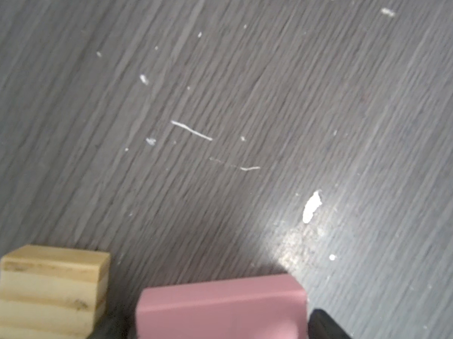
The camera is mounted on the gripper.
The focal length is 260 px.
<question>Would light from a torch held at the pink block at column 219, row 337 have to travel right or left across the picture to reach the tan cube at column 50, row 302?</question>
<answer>left</answer>
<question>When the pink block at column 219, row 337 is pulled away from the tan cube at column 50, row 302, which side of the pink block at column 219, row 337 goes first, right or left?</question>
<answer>right</answer>
